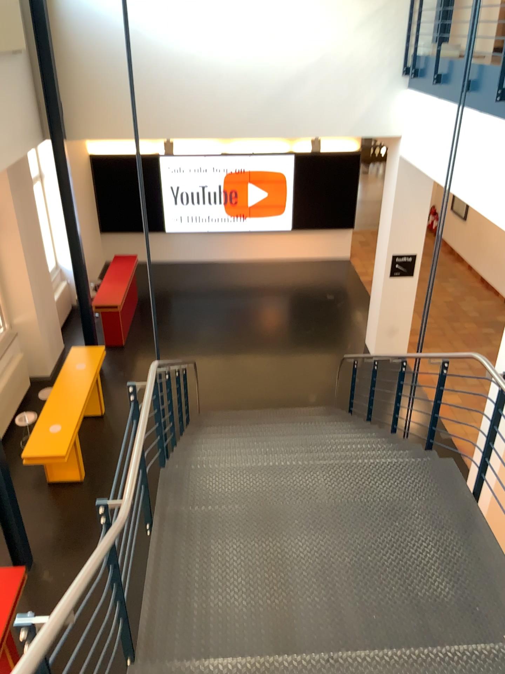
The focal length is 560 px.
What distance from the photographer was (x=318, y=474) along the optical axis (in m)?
4.05

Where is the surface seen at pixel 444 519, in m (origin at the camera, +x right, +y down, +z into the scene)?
(1.25, 1.22, 3.62)

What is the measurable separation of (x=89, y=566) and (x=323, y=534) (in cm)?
206

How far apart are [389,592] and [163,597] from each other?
126 cm

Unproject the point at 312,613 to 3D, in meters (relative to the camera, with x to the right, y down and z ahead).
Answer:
(0.33, 1.53, 3.04)

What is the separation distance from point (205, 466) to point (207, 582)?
111cm

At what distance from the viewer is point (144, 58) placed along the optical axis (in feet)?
13.8

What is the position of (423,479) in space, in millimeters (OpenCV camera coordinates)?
(1209, 1049, 3943)

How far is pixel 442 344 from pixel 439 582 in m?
1.92

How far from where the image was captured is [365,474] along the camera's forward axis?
158 inches

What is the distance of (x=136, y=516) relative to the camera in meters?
3.26

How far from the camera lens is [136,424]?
9.55 ft

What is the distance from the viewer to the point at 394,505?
3738 mm

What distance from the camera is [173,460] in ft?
14.7

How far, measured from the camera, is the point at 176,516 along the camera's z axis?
363 cm

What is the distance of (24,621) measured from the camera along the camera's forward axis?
1.60 metres
